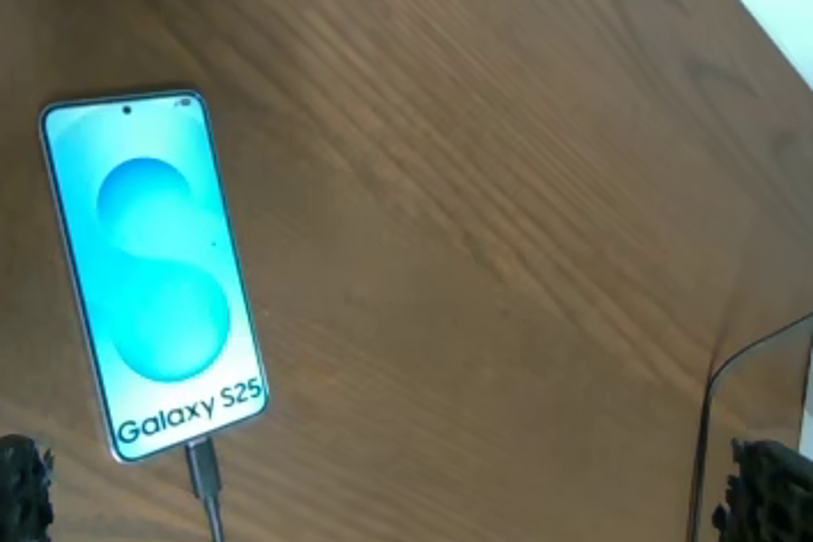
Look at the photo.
* **lateral correction for the phone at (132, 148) (millimetres; positive means right):** -104
